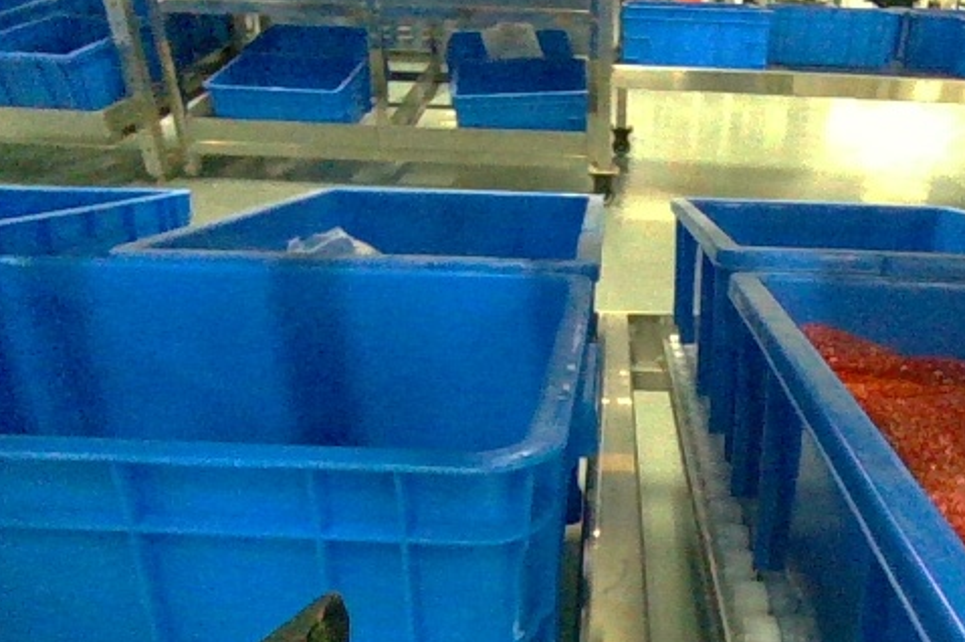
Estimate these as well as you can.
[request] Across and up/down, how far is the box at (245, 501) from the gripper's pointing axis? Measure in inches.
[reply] 5.1 to the left, then 3.3 down
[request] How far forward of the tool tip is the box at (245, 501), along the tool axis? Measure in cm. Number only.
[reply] 14.4
